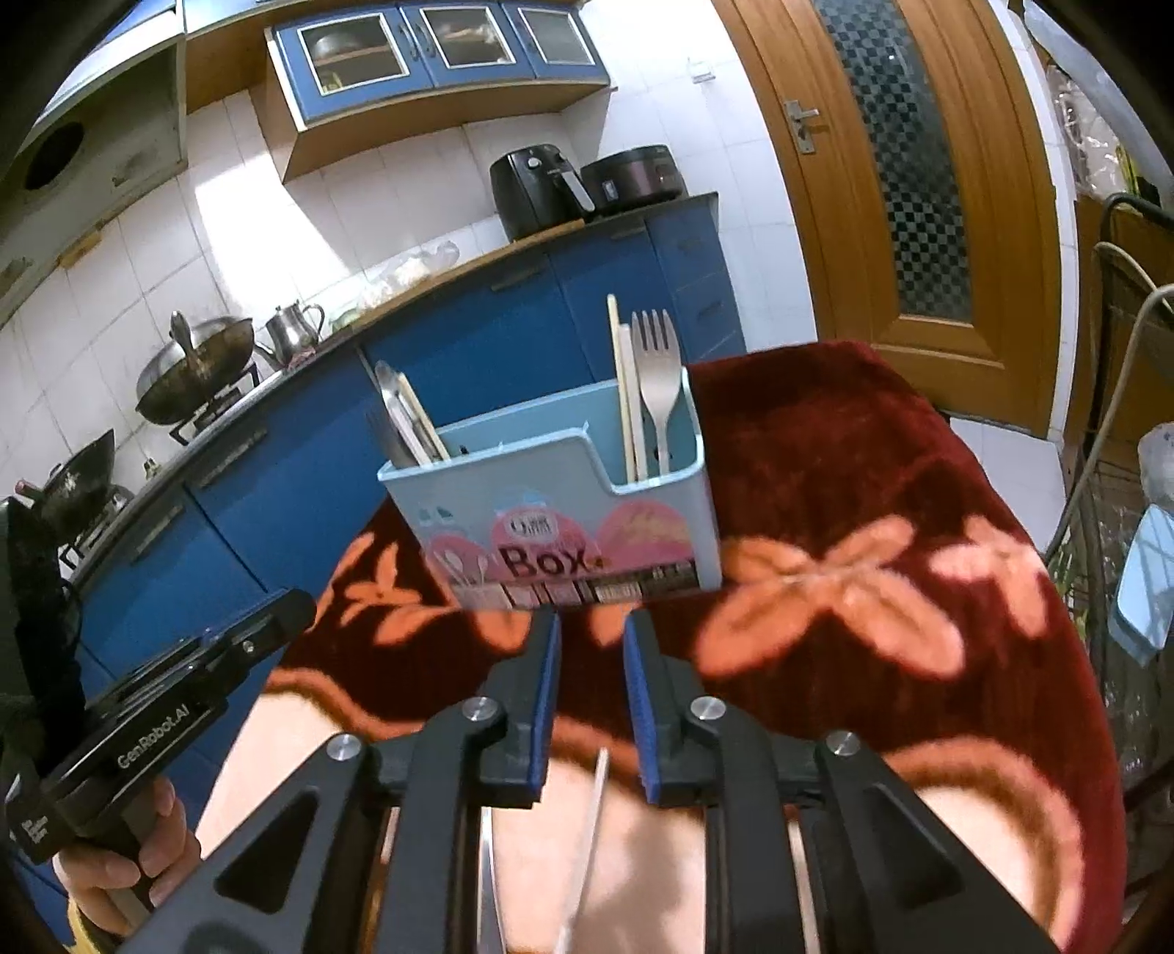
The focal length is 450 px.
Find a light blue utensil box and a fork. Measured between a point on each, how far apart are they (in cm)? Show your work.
Light blue utensil box: pixel (532, 514), depth ~ 23.8 cm
Fork: pixel (654, 339), depth ~ 23.3 cm
Offset in the image plane ~ 11.6 cm
Depth offset = 23.8 - 23.3 = 0.5 cm
Total distance = sqrt(offset in the image plane**2 + depth offset**2) = sqrt(11.6**2 + 0.5**2) = 11.6 cm
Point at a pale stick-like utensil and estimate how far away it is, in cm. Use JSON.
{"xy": [580, 875], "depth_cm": 14.2}
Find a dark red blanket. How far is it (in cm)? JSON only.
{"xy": [886, 601], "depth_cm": 19.0}
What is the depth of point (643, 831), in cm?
15.2
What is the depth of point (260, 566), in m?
0.617
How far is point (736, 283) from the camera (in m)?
1.396
